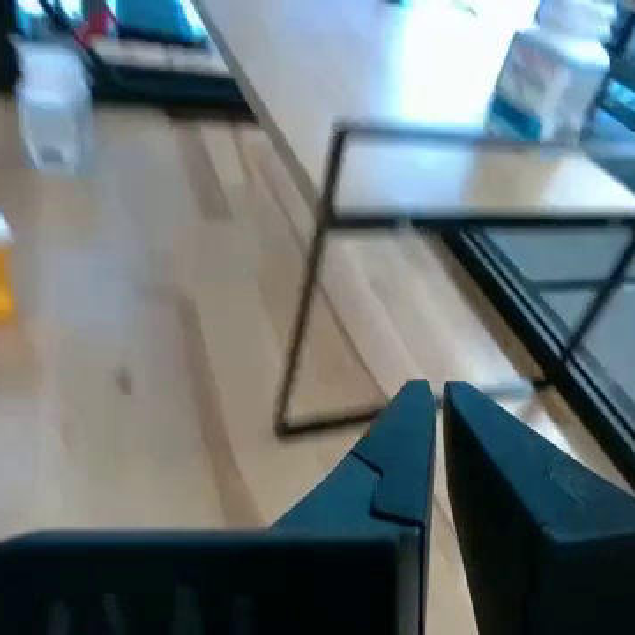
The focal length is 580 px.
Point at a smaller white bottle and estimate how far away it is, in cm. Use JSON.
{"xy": [52, 89], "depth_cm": 41.4}
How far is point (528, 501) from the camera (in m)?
0.063
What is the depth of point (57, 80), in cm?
41.3
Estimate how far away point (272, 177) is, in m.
0.534
